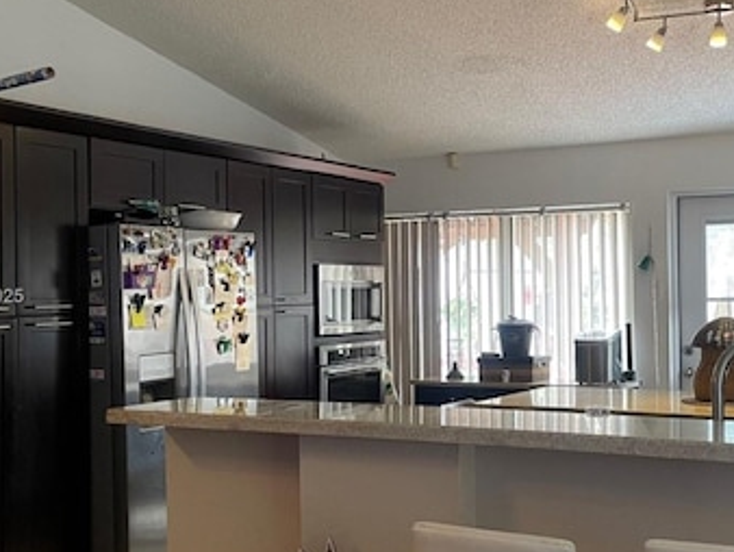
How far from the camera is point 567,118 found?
18.9ft

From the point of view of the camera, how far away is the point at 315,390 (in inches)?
219

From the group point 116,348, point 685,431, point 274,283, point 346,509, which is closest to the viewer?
point 685,431

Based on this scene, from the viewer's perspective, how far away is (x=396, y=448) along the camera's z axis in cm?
252

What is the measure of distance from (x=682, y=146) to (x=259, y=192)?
2.54 meters

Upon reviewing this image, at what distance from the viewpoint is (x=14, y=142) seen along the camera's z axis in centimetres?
400

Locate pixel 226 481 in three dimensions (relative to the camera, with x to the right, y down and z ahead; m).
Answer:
(-0.41, 0.60, 2.96)

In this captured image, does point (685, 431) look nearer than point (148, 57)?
Yes

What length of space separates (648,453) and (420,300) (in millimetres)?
4686

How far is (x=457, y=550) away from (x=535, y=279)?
176 inches

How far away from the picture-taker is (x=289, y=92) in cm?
576

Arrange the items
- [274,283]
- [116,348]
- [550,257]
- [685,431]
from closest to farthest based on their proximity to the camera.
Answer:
[685,431], [116,348], [274,283], [550,257]

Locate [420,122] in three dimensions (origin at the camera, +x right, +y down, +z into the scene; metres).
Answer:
(0.33, -0.93, 6.10)

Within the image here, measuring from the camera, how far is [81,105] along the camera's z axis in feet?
16.3

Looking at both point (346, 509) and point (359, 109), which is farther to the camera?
point (359, 109)

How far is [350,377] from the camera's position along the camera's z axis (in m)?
5.81

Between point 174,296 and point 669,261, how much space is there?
3071 mm

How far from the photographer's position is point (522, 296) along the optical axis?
643 centimetres

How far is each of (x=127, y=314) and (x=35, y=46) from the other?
57.4 inches

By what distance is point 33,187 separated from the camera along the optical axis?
4.08 metres

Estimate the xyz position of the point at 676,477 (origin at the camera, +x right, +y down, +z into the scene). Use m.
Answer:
(0.70, 0.46, 2.23)

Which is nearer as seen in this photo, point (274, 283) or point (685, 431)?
point (685, 431)

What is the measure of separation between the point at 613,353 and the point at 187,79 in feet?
9.15
